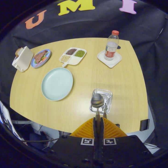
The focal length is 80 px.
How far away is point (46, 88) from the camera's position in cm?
41.7

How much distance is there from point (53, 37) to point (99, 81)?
2.582 ft

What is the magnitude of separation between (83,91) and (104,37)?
2.291ft

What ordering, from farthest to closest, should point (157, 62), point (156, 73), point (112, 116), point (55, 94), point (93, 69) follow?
point (156, 73) > point (157, 62) > point (93, 69) > point (55, 94) > point (112, 116)

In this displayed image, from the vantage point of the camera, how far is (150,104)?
71.1 centimetres

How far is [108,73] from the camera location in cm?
40.9

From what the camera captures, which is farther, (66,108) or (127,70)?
(127,70)

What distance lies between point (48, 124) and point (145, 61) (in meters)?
1.200

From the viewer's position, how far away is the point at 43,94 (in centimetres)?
41.0

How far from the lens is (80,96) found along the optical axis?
0.373m

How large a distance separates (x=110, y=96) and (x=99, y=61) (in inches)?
10.26

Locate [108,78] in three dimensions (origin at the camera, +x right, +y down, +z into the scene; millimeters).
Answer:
(131, -38, 397)

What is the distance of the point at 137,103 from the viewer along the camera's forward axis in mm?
311

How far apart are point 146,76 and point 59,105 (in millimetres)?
1041

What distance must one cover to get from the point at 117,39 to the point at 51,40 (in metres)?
0.778

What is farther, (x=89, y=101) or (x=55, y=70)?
(x=55, y=70)

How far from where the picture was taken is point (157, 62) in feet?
1.549

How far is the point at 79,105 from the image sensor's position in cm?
35.4

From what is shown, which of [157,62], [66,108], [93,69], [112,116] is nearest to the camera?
[112,116]

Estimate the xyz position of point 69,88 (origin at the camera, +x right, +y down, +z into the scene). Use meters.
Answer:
(-0.077, 0.026, 0.388)

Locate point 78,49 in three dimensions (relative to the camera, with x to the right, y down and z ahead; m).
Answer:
(-0.051, -0.291, 0.503)

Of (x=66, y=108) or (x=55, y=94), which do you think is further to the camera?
(x=55, y=94)

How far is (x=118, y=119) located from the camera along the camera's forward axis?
295 mm
